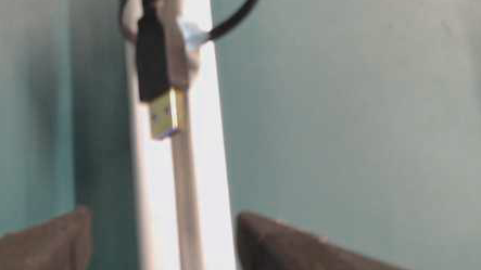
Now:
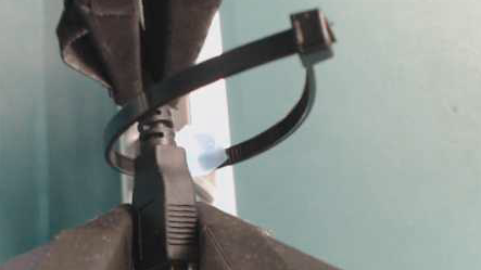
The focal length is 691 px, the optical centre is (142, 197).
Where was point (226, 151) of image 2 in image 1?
[208, 32]
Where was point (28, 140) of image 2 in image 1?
[54, 43]
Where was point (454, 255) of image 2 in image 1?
[390, 134]
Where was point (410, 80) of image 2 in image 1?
[357, 4]
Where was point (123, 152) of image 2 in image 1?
[130, 26]
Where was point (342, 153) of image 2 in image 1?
[302, 57]
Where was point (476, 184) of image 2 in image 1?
[408, 82]
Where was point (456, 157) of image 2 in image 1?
[392, 62]
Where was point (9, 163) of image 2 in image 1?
[39, 59]
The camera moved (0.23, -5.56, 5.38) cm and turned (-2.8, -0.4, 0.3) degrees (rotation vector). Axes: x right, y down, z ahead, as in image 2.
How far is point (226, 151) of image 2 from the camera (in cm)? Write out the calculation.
Match in image 1: (208, 32)
Lens distortion: small
Without the rotation = (208, 32) rotated by (2.8, 0.4, -0.3) degrees = (213, -5)
Disparity in y = -5 − 151 = -156 px
Pixels from centre = -5 − 197 = -202 px
Depth = (focal length × move down − pixels from centre × move ahead) ÷ disparity = (691 × (-5.56) − (-202) × 5.38) ÷ (-156) = (-3841.96 − (-1086.76)) ÷ (-156) = -2755.2 ÷ (-156) = 17.7 cm
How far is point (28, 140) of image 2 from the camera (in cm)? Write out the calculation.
Match in image 1: (54, 43)
Lens distortion: small
Without the rotation = (54, 43) rotated by (2.8, 0.4, -0.3) degrees = (57, 8)
Disparity in y = 8 − 140 = -132 px
Pixels from centre = 8 − 197 = -189 px
Depth = (focal length × move down − pixels from centre × move ahead) ÷ disparity = (691 × (-5.56) − (-189) × 5.38) ÷ (-132) = (-3841.96 − (-1016.82)) ÷ (-132) = -2825.14 ÷ (-132) = 21.4 cm
